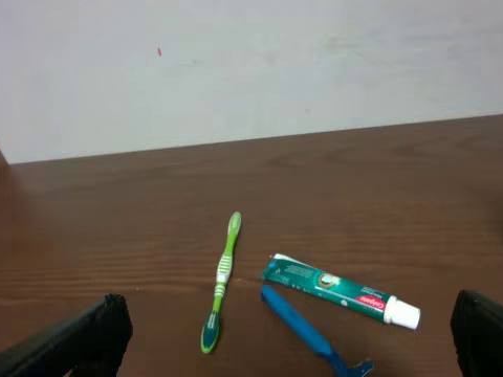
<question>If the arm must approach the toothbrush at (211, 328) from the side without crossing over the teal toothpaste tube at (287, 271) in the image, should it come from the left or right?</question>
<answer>left</answer>
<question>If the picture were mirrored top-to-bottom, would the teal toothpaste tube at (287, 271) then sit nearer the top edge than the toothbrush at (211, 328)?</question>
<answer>no</answer>
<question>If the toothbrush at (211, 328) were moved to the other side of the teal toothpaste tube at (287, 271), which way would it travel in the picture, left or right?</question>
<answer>right</answer>
